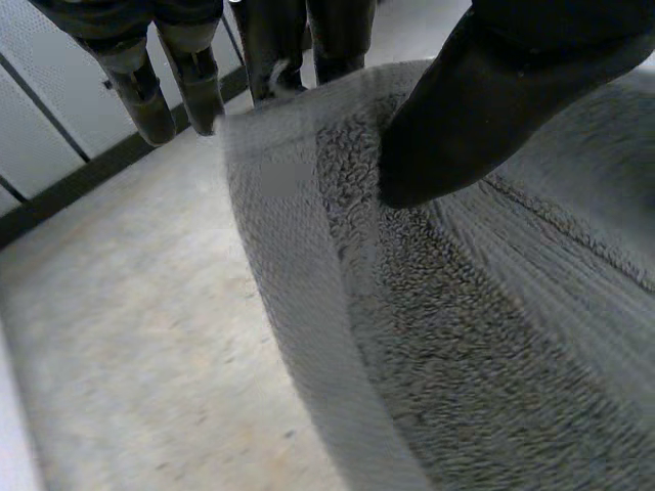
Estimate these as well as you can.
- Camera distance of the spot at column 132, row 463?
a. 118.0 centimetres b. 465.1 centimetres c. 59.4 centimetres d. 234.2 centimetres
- c
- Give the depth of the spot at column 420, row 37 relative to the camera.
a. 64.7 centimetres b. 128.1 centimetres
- b
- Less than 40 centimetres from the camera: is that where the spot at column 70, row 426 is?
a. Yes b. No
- b
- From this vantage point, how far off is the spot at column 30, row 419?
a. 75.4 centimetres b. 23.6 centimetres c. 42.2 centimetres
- a
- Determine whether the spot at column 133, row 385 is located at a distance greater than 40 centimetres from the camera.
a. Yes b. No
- a
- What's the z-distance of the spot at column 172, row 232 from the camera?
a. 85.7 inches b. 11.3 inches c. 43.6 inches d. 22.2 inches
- c
